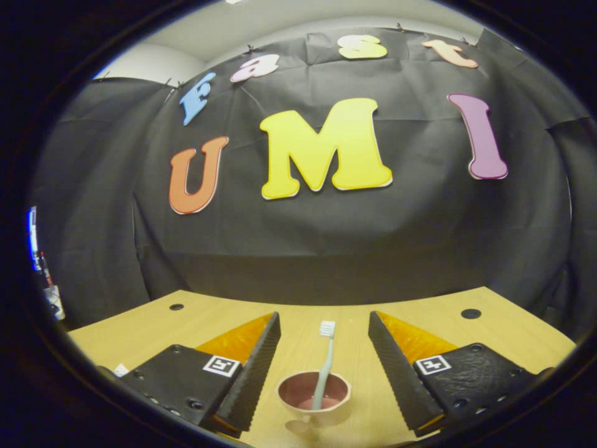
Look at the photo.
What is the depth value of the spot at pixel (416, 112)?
0.40 m.
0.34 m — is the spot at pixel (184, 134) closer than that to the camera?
No.
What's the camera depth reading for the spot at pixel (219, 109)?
0.63 m.
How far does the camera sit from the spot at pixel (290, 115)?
0.54 m.
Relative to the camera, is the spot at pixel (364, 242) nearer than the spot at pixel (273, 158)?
Yes.
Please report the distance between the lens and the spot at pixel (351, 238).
0.47 m.
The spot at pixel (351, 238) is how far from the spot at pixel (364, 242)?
0.03 m.
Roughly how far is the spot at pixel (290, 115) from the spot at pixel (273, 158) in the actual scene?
0.17 m.
